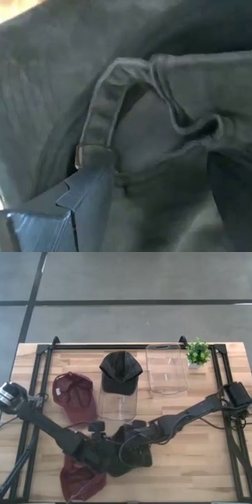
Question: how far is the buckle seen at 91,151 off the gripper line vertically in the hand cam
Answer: Up 0.2 cm

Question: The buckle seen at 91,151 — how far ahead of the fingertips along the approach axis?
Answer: 1.0 cm

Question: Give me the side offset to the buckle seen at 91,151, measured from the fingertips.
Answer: Left 3.8 cm

